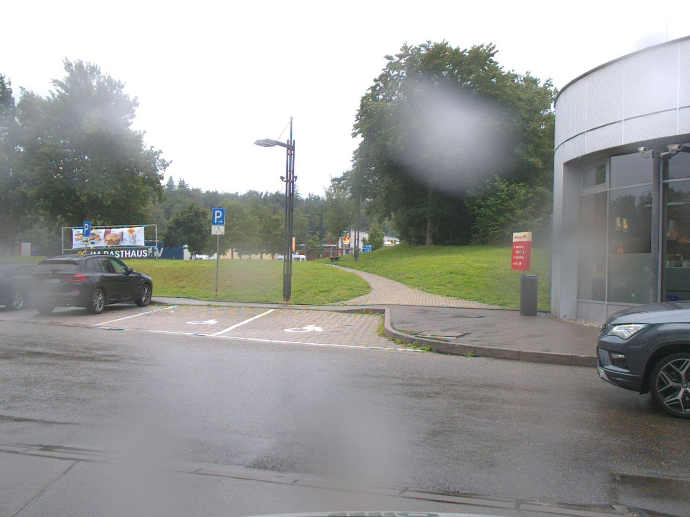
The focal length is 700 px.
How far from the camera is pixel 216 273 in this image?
29.7 metres

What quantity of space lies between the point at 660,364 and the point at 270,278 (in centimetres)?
2159

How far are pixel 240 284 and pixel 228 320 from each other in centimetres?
992

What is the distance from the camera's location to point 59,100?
58631 mm

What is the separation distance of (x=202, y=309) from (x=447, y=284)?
10.1m

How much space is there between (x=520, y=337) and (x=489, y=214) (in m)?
29.6

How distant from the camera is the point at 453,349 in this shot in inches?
457

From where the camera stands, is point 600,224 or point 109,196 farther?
point 109,196

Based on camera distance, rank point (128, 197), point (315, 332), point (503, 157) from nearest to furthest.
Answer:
point (315, 332) → point (503, 157) → point (128, 197)

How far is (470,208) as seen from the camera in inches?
1704

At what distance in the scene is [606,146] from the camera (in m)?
15.0

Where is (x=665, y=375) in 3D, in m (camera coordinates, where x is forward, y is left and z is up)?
(7.09, -3.26, -1.14)

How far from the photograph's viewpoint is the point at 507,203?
40129 mm

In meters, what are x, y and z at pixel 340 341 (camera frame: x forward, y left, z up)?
(13.32, 0.08, -1.52)

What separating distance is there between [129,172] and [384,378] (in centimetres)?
4984

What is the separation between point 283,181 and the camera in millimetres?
23202

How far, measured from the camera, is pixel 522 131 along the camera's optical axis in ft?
159

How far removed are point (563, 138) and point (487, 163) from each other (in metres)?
27.4

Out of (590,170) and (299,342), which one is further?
(590,170)

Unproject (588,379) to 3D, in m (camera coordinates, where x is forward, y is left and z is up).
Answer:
(9.03, -3.15, -1.49)

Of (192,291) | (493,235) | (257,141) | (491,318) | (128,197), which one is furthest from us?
(128,197)

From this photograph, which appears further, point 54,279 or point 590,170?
point 54,279

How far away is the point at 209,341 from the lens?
13.4 m
